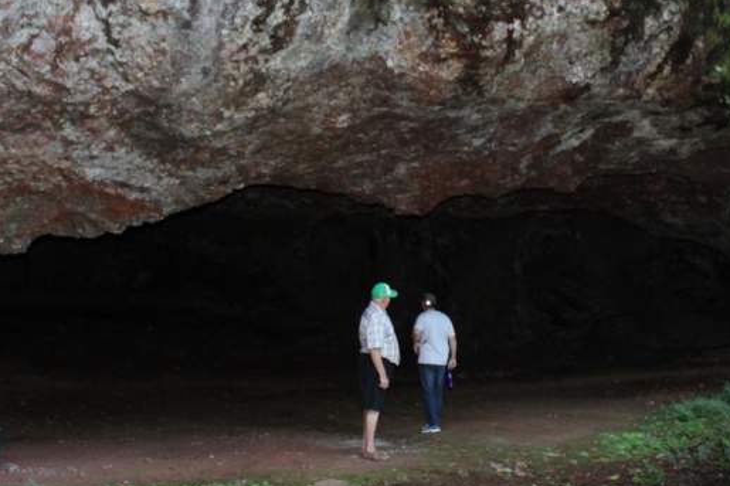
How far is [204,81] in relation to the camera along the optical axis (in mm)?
7693

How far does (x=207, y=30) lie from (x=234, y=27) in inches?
7.5

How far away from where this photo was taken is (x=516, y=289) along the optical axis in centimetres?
1926

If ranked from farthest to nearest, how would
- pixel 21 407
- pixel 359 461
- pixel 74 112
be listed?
1. pixel 21 407
2. pixel 359 461
3. pixel 74 112

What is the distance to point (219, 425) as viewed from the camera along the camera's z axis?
1132 centimetres

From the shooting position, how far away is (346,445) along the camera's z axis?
9893 millimetres

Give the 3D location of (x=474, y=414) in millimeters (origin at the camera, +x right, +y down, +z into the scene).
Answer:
(1233, 1929, 12006)

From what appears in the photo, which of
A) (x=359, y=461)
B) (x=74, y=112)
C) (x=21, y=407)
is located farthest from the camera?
(x=21, y=407)

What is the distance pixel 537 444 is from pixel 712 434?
5.77ft

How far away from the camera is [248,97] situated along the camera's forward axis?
315 inches

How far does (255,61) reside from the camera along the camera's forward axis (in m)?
7.77

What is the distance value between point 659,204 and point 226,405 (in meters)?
5.84

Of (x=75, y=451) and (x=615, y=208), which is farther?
(x=615, y=208)

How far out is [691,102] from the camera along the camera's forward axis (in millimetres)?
9582

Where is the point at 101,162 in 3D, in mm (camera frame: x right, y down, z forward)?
(-2012, -622, 8304)

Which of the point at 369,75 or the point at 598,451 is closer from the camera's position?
the point at 369,75

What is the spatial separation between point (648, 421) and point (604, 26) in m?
4.52

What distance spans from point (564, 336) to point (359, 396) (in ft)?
22.9

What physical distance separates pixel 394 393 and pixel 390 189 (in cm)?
436

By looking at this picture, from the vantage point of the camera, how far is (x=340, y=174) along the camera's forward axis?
32.5ft

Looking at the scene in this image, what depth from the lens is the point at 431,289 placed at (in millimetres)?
18928

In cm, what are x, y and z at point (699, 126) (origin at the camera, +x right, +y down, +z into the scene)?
(324, -113, 1010)

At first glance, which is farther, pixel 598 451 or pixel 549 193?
pixel 549 193
